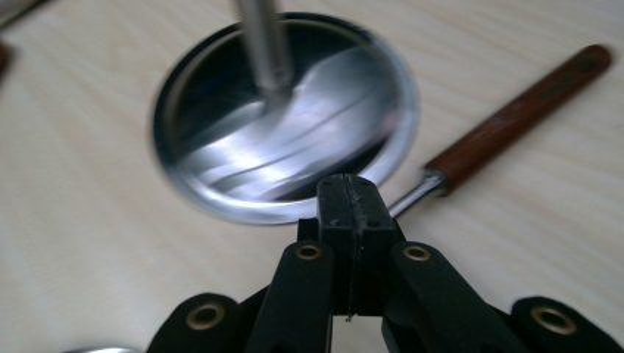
Let me know the depth of the wooden grip seen at (518, 112).
(A) 29.2 cm
(B) 15.5 cm
(C) 102.8 cm
(D) 54.7 cm

B

Let me know the depth of the thin metal stem seen at (412, 193).
(A) 14.5 cm
(B) 25.4 cm

A

Let me know the depth of the surface at (461, 215).
(A) 21.5 cm
(B) 14.4 cm

B

Let me know the depth of the surface at (574, 269).
(A) 20.4 cm
(B) 13.0 cm

B

Let me know the depth of the shiny base dish seen at (221, 193).
(A) 33.7 cm
(B) 7.1 cm
(C) 3.2 cm
(D) 15.4 cm

D

